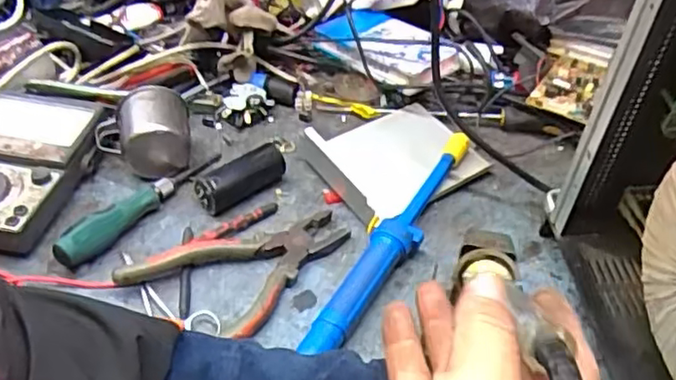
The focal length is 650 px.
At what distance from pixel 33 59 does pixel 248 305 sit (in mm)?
369

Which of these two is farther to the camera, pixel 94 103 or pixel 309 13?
pixel 309 13

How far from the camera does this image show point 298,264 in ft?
1.801

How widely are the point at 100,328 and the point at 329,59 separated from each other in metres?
0.488

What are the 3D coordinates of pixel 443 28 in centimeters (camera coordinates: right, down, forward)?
(13.1, -20.0, 80.5)

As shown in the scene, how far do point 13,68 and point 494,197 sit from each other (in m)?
0.508

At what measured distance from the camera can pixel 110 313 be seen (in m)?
0.357

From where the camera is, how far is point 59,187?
57.5 cm

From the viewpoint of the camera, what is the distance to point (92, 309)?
0.361 metres

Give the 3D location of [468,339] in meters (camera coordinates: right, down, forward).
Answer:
(0.049, 0.056, 0.243)

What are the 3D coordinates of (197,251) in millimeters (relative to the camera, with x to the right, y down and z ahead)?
(-118, 51, 543)

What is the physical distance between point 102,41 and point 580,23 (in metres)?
0.542

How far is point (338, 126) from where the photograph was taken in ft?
2.375

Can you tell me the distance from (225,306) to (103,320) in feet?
0.575

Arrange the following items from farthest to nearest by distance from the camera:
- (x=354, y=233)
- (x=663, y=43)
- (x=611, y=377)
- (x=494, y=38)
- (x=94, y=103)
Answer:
(x=494, y=38) → (x=94, y=103) → (x=354, y=233) → (x=611, y=377) → (x=663, y=43)

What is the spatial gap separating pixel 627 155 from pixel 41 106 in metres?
0.547

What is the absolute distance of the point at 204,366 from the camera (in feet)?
1.165

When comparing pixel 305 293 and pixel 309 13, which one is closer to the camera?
pixel 305 293

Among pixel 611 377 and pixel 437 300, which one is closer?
pixel 437 300

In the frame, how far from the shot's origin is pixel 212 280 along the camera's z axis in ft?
1.778

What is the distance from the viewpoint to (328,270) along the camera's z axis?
560mm

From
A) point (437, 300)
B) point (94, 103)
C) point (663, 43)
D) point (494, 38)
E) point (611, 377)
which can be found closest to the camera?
point (437, 300)

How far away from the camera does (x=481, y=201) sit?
63.5 centimetres
